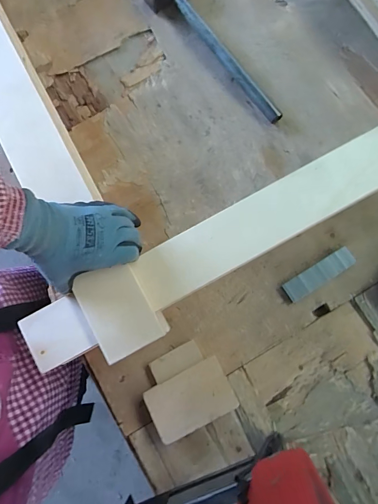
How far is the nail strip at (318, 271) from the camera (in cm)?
46.3
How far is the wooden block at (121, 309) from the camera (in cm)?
38.5
